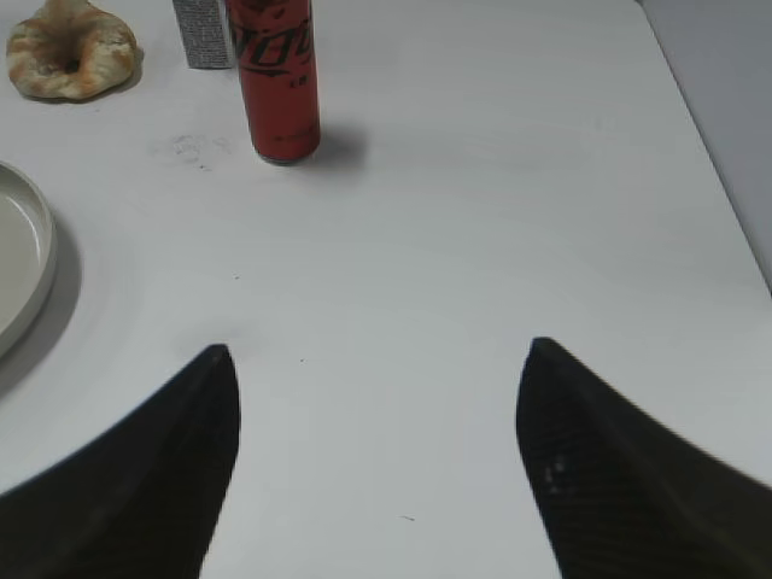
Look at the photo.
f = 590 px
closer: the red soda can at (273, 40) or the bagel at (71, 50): red soda can
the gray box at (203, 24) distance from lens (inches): 19.8
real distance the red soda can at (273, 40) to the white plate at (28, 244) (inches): 8.4
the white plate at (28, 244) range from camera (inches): 15.9
